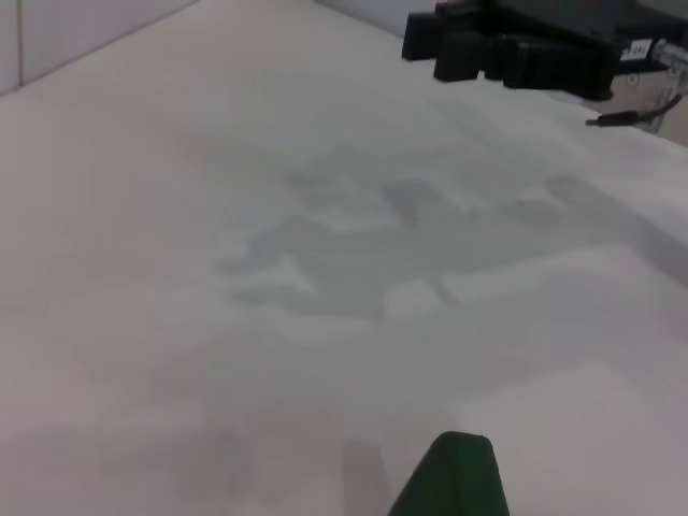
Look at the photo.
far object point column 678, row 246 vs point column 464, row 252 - Point column 678, row 246
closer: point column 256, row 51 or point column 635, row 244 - Point column 635, row 244
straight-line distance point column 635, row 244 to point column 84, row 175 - 0.399 meters
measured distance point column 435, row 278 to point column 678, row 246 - 0.233 meters
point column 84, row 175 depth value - 0.403 meters
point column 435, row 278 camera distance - 0.413 meters
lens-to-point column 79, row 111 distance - 0.453 meters
